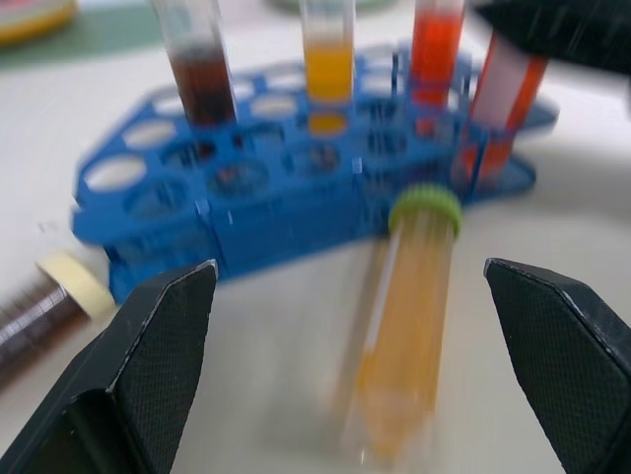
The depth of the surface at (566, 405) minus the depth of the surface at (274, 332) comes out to -0.101 meters.
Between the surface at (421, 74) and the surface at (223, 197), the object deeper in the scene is the surface at (421, 74).
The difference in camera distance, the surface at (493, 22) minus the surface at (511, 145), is -0.045 meters.
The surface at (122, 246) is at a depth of 0.167 meters.
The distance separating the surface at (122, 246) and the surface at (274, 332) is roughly 0.075 meters.
